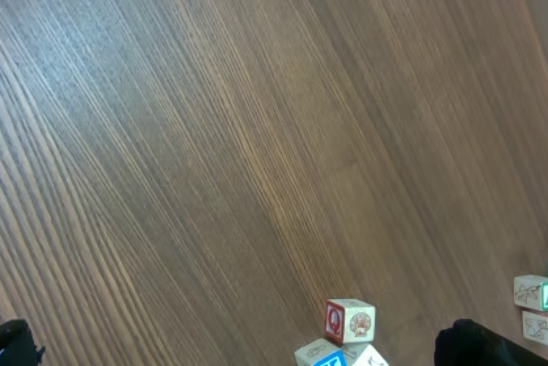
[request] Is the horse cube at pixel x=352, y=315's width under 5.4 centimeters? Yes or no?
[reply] Yes.
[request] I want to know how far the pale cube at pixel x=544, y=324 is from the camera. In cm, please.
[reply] About 44 centimeters from the camera.
